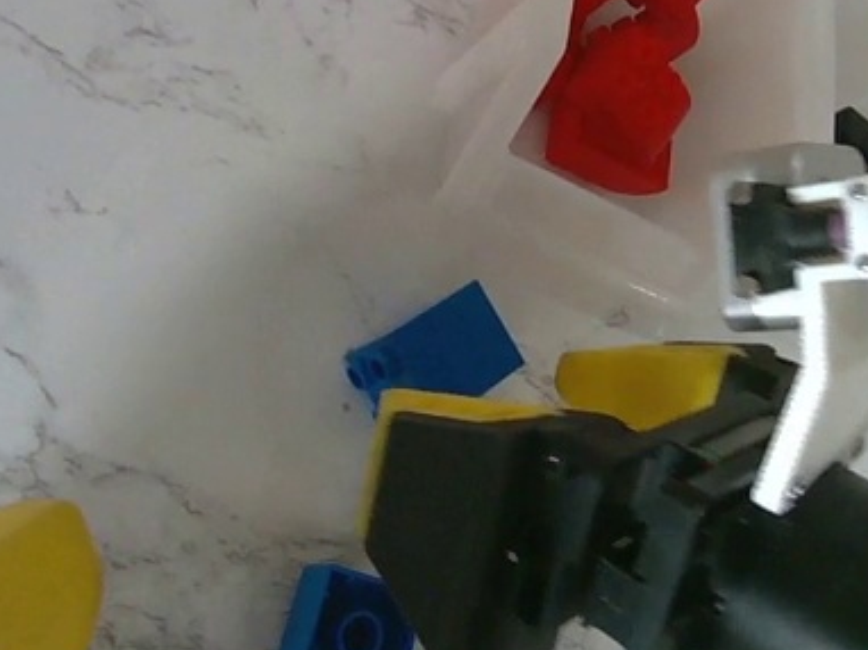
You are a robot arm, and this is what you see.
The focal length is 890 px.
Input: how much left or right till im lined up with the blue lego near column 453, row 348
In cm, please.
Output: Left by 2.8cm
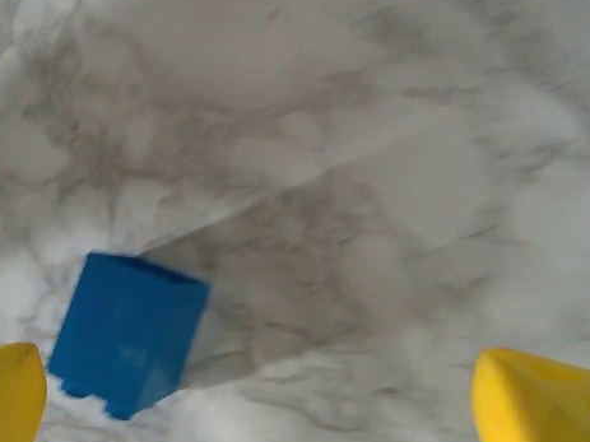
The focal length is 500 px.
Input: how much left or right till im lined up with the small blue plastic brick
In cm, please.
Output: Left by 3.8cm
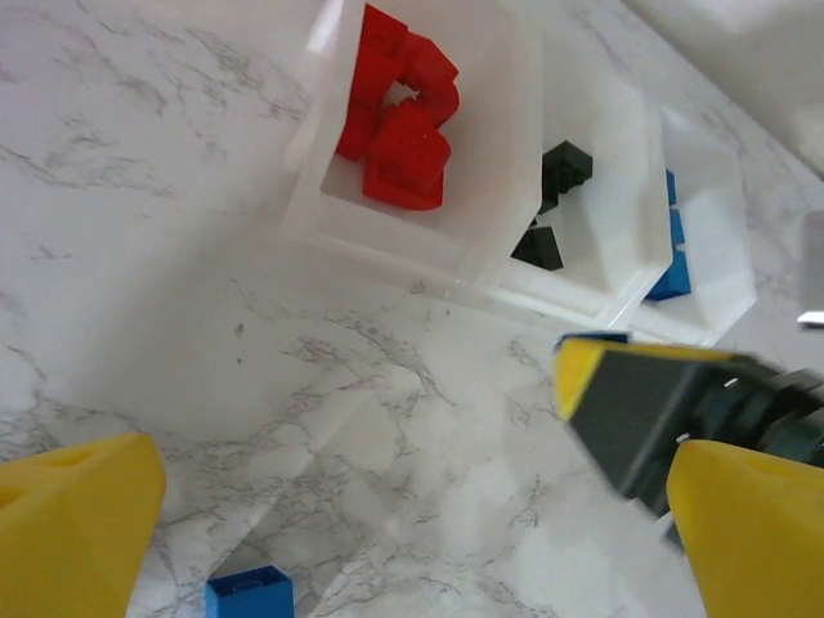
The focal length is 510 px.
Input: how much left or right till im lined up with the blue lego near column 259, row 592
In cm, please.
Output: Left by 6.6cm
